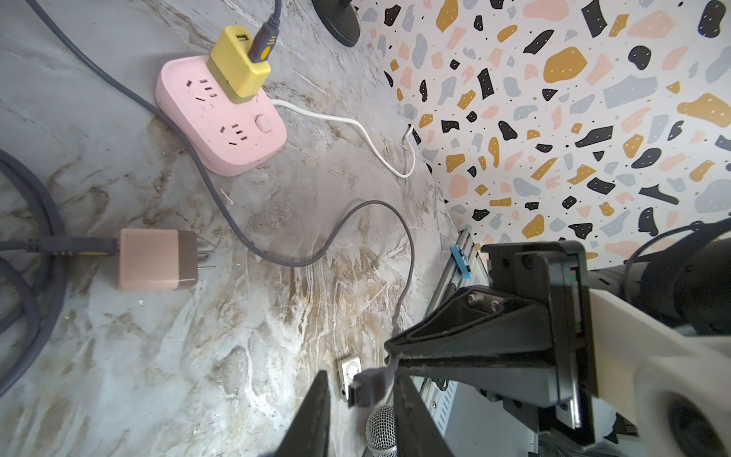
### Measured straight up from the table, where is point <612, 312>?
approximately 0.248 m

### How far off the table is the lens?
approximately 0.251 m

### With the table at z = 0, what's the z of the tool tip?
approximately 0.176 m

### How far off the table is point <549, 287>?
approximately 0.229 m

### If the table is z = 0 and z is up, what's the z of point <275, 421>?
approximately 0.000 m

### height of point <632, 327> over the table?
approximately 0.253 m

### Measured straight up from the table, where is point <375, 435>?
approximately 0.021 m

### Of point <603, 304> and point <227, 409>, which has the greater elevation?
point <603, 304>

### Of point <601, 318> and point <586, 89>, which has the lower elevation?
point <601, 318>

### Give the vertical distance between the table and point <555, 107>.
approximately 0.259 m

